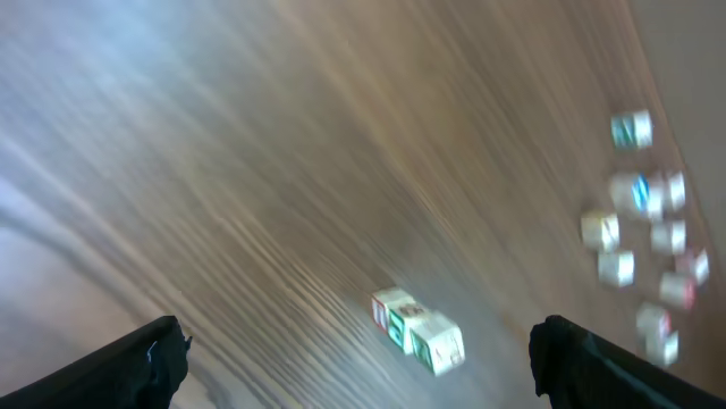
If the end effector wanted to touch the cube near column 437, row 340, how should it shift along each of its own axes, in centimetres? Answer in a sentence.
Go 5.7 cm to the right, 14.3 cm down and 13.6 cm forward.

